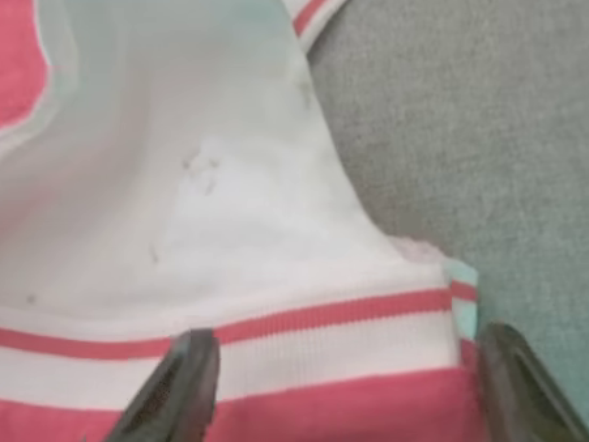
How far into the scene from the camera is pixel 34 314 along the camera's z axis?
135 millimetres

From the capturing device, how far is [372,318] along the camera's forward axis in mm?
108

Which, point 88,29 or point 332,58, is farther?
point 332,58

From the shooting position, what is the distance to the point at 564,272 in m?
0.124

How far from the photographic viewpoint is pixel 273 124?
141 mm

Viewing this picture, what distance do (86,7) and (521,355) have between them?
106 mm

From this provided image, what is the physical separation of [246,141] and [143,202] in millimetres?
25

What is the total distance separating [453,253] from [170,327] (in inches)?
2.34

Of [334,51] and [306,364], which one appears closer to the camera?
[306,364]

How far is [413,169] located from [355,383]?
64 mm

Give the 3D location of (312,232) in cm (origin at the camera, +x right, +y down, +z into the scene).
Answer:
(0.4, 0.2, 12.4)

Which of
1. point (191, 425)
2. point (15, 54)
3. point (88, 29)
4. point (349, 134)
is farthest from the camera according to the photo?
point (15, 54)

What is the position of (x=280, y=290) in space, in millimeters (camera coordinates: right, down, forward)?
(-3, 13, 118)

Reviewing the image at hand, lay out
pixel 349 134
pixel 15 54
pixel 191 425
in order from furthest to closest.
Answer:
pixel 15 54 > pixel 349 134 > pixel 191 425

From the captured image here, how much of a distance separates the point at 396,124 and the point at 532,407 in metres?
0.092

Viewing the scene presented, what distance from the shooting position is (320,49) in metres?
0.189

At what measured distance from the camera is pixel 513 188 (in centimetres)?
14.0

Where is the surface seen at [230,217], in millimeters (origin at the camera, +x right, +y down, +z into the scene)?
(-13, 0, 131)

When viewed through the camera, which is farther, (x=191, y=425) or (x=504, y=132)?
(x=504, y=132)

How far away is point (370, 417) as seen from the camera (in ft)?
0.326

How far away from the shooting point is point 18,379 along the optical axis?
0.419 feet

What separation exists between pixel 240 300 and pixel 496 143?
0.234 feet

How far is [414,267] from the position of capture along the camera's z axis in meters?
0.111
